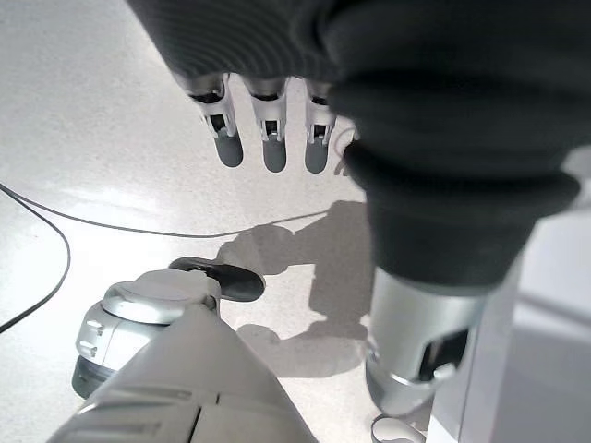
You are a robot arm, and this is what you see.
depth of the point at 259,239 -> 63.9cm
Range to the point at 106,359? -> 22.3cm
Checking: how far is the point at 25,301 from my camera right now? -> 53.2cm
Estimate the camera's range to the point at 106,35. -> 58.8cm
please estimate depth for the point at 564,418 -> 37.5cm
